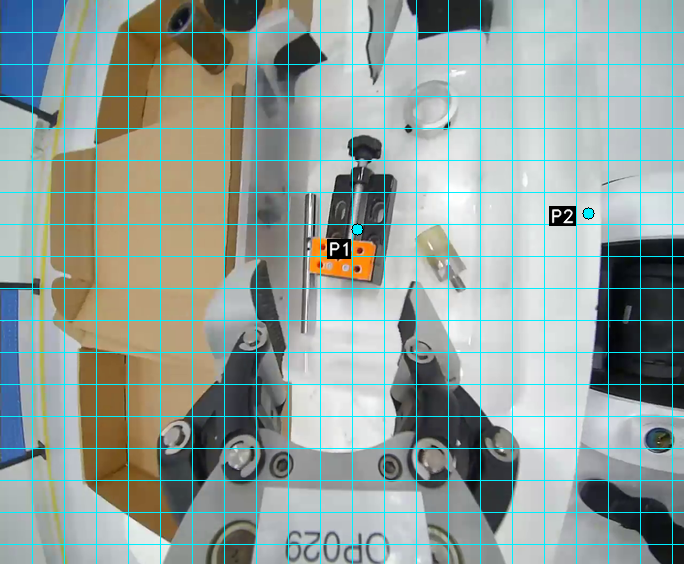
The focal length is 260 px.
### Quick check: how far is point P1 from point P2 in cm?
19.2 centimetres

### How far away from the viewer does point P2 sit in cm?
19.7 centimetres

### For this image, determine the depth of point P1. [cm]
24.7 centimetres

